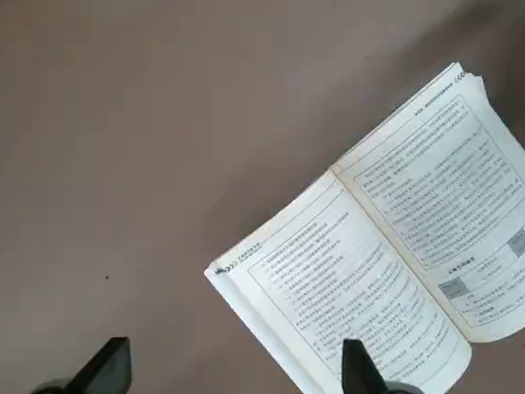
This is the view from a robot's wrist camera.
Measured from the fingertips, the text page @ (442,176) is 27.7 cm away.
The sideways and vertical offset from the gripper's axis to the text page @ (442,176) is 18.0 cm to the right and 7.5 cm up.
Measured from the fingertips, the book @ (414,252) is 25.6 cm away.
